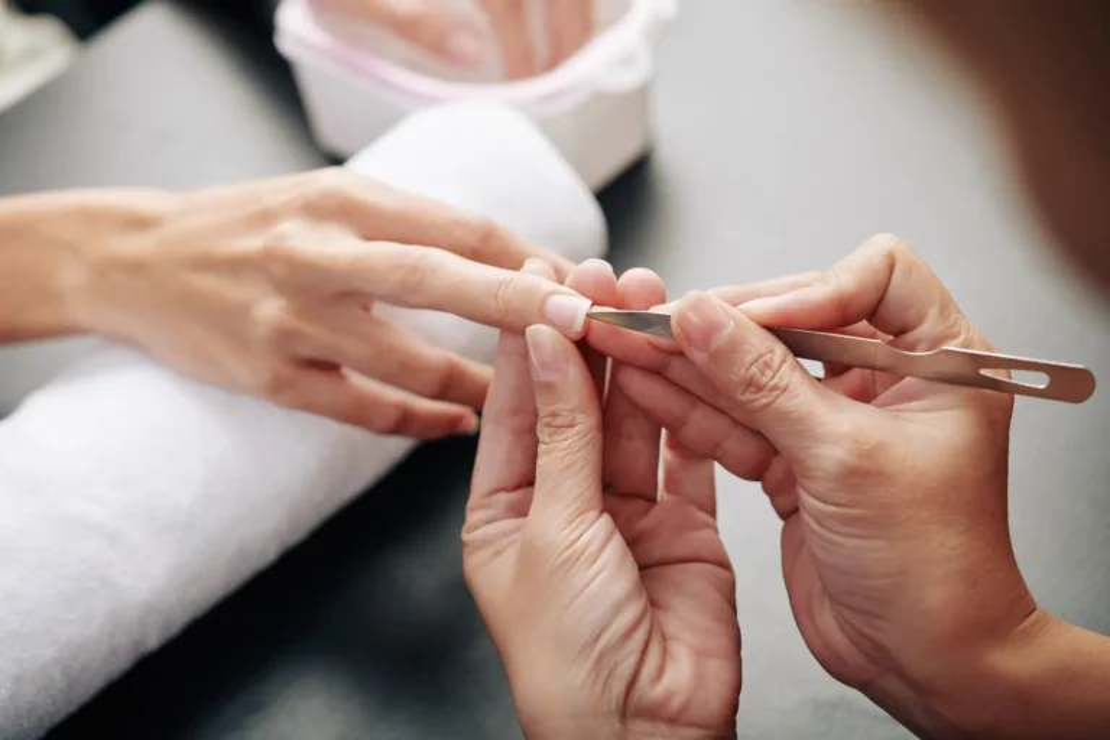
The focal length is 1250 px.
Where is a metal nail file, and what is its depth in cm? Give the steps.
Pixel: (899, 360)
Opposite edges: (591, 312), (1090, 386)
Apparent size = sqrt((1090 - 591)**2 + (386 - 312)**2) = 504 px
Real size ~ 14.0 cm
Depth = focal length * real size / apparent size = 1250 * 14.0 / 504 = 34.7 cm
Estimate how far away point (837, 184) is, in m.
0.51
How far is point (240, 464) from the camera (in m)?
0.40
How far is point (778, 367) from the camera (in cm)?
35.9
